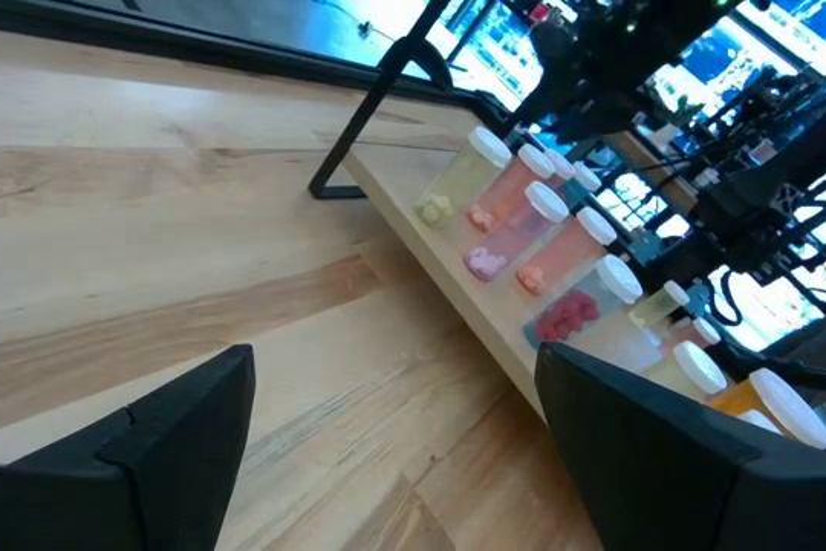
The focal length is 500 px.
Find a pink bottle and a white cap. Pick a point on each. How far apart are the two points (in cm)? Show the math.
Pink bottle: at (526, 222), depth ≈ 27.6 cm
White cap: at (615, 274), depth ≈ 25.2 cm
Difference across the image ≈ 4.7 cm
Depth difference = 27.6 − 25.2 = 2.4 cm
Total distance = √(difference across the image² + depth difference²) = √(4.7² + 2.4²) = 5.3 cm
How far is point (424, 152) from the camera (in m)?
0.380
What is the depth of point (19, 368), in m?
0.170
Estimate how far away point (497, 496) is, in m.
0.255
